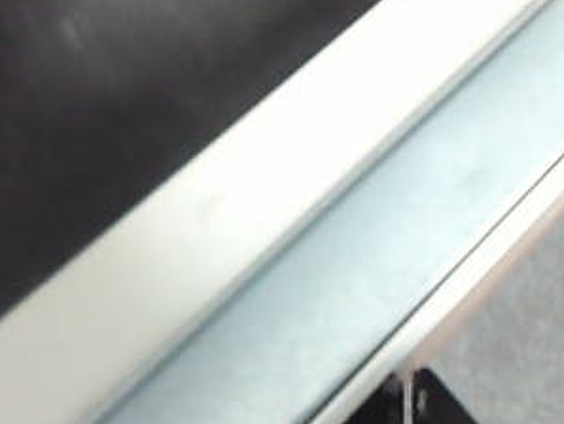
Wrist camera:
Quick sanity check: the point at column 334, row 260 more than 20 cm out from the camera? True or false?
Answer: False.
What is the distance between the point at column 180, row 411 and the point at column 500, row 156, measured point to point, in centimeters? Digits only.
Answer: 5.4
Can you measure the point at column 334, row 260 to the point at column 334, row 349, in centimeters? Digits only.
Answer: 1.2
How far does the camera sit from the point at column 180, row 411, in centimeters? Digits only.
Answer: 11.1
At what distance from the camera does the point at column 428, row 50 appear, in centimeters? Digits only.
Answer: 12.7
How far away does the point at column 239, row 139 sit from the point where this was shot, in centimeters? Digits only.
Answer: 12.7
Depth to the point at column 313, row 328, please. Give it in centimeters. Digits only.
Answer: 11.2
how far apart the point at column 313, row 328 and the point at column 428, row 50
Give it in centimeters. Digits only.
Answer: 4.6
